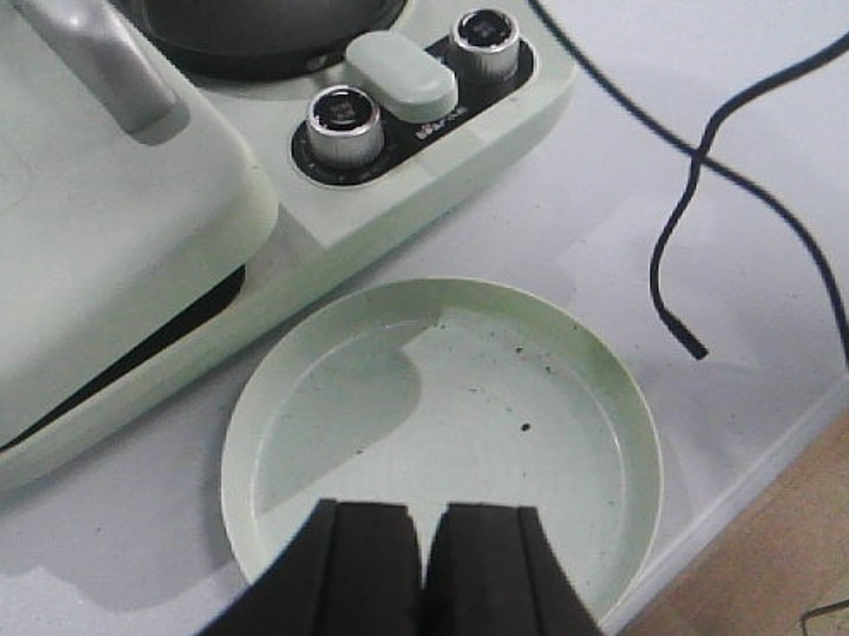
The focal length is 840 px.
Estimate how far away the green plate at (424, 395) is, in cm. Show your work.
Real size ≈ 18.5 cm
Edges: (234, 415), (659, 463)
Apparent size = √((659 − 234)² + (463 − 415)²) = 428 px
Depth = focal length × real size ÷ apparent size = 840 × 18.5 ÷ 428 = 36.3 cm
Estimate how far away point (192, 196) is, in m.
0.31
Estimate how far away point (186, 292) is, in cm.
32.0
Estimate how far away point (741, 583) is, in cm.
110.9
